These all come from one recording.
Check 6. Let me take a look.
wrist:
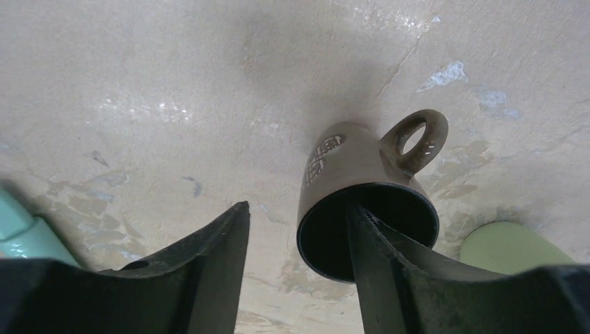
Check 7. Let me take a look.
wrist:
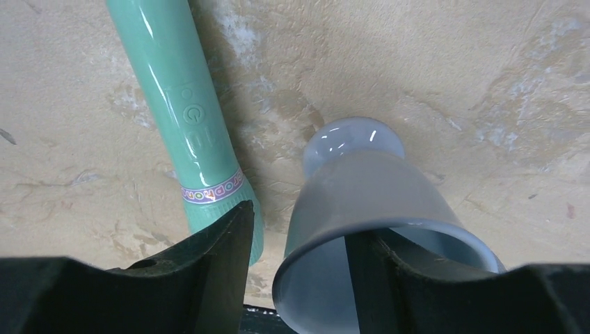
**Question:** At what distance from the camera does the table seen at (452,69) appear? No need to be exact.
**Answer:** About 16 cm

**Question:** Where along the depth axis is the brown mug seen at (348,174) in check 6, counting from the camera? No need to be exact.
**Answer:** About 13 cm

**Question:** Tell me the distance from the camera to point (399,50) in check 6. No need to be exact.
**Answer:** About 18 cm

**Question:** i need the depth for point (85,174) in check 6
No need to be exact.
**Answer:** About 23 cm

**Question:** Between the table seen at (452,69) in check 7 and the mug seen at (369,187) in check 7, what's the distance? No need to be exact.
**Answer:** About 9 cm

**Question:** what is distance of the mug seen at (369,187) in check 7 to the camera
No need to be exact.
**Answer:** About 13 cm

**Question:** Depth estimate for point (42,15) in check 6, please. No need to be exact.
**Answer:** About 17 cm

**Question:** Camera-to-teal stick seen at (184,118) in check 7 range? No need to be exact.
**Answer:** About 14 cm

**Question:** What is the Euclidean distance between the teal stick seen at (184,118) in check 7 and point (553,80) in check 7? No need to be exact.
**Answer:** About 20 cm

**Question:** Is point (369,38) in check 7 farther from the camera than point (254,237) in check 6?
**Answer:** No

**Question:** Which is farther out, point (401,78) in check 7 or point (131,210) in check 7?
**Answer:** Point (131,210) in check 7

